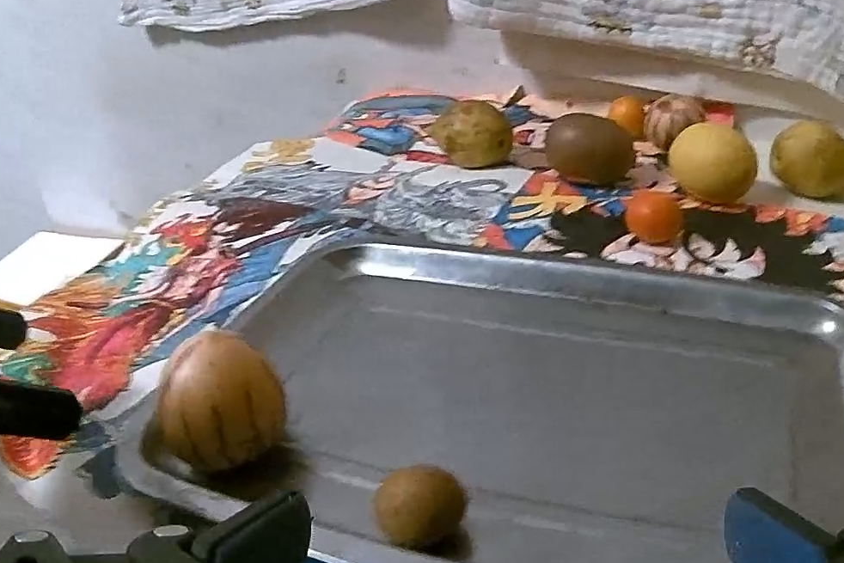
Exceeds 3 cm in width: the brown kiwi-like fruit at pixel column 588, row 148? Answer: Yep.
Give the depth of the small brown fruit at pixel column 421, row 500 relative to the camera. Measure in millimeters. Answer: 191 mm.
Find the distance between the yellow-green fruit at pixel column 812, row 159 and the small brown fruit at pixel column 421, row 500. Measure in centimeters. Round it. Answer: 36 cm.
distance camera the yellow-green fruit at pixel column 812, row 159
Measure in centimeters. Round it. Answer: 40 cm.
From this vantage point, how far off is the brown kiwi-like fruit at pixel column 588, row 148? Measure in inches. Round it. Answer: 17 in.
